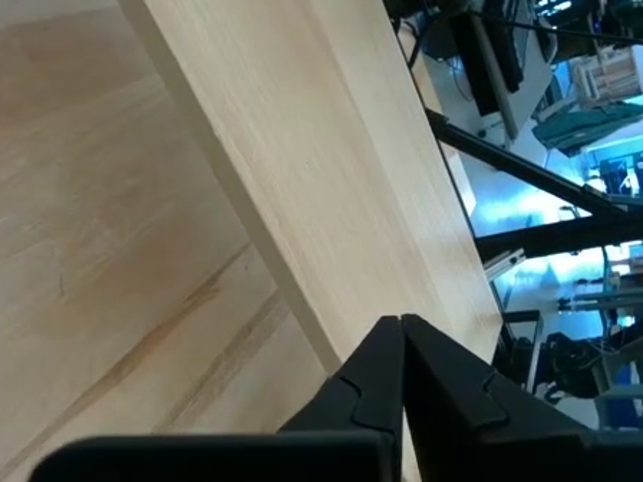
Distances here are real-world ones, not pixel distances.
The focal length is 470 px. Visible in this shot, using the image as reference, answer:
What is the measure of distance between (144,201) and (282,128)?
13.4 centimetres

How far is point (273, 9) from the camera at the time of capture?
0.766 feet

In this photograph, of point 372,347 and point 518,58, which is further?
point 518,58

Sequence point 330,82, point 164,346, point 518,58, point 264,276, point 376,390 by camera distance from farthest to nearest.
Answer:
point 518,58, point 264,276, point 164,346, point 330,82, point 376,390

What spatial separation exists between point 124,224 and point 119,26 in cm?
13.8

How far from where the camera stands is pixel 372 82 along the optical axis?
31.0cm

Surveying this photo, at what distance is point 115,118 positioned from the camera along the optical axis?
31.1 centimetres

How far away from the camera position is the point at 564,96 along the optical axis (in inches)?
132.95

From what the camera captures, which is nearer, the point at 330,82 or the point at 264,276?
the point at 330,82

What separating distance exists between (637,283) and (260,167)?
4847 millimetres

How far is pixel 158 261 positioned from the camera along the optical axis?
0.317 meters

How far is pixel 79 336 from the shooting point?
0.270m

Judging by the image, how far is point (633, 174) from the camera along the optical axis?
3.733m

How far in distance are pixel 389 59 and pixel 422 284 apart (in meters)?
0.166

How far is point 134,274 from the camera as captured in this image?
11.87 inches

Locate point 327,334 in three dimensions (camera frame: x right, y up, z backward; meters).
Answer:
(0.004, -0.049, -0.240)

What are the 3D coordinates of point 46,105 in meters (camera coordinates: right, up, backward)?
(-0.158, 0.078, -0.279)

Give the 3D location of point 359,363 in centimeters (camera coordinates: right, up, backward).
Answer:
(0.7, -2.1, -7.8)

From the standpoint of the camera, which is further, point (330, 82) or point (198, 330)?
point (198, 330)

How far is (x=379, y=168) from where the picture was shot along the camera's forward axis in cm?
30.4

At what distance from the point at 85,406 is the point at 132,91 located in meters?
0.203

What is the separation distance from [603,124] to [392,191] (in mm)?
3429

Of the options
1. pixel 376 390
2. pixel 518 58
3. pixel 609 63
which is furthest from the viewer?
pixel 609 63
